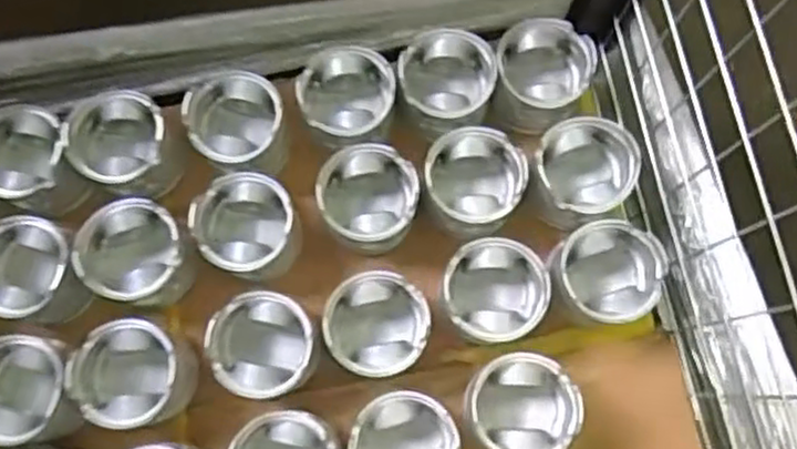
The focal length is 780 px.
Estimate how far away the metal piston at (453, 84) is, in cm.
77.0
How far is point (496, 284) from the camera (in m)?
0.67
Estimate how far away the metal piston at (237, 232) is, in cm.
74.6
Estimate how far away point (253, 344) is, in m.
0.67
